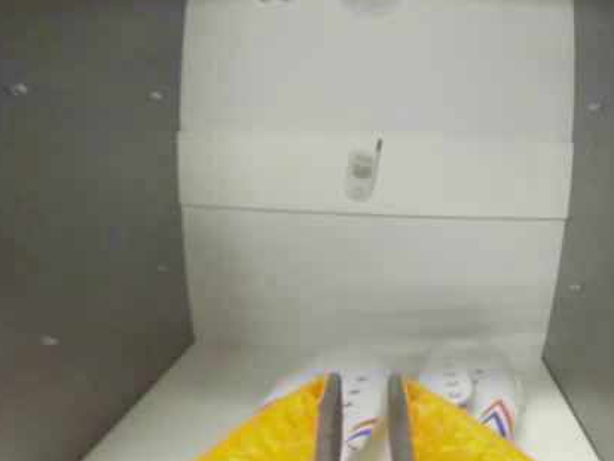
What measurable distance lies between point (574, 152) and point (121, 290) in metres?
0.382

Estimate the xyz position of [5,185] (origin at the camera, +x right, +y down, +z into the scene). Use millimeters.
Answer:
(-164, -23, 225)

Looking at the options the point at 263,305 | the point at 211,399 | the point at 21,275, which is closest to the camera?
the point at 21,275

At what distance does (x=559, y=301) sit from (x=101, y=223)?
1.219 ft

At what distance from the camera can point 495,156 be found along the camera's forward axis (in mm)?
376

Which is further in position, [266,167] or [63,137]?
[266,167]

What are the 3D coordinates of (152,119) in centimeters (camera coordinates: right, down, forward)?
(-12.9, -10.0, 37.5)

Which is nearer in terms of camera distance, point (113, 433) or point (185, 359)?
point (113, 433)

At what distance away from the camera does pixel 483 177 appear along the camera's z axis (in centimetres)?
38.2

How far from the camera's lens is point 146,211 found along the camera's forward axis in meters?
0.382

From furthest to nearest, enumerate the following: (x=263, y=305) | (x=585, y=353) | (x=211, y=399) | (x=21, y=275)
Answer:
(x=263, y=305) > (x=211, y=399) > (x=585, y=353) > (x=21, y=275)

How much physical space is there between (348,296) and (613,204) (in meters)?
0.243

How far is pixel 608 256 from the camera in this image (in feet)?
0.921

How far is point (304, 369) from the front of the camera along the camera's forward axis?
0.395m

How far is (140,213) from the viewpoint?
372mm

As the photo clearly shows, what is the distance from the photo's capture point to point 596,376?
28.1 cm

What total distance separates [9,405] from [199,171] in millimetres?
282

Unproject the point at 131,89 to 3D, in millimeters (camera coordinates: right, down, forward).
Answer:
(-136, -116, 337)

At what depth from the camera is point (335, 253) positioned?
0.425 metres

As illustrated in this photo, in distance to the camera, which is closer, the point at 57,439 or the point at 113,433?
the point at 57,439

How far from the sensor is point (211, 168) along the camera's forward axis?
16.80 inches

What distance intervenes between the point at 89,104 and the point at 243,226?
7.50 inches

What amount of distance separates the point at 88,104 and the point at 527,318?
1.340 feet
